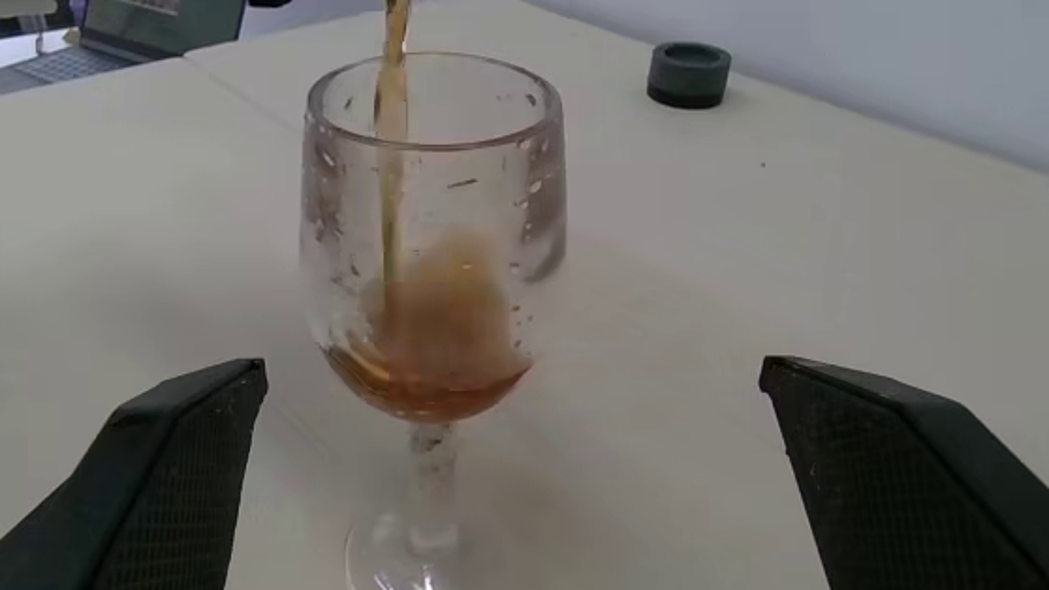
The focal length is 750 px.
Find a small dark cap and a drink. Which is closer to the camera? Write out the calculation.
Small dark cap: pixel (688, 74), depth ≈ 61.2 cm
Drink: pixel (423, 357), depth ≈ 18.8 cm
Depths: 18.8 < 61.2
Answer: drink
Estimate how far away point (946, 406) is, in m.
0.075
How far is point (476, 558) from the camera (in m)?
0.285
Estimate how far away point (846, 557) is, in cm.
8.3
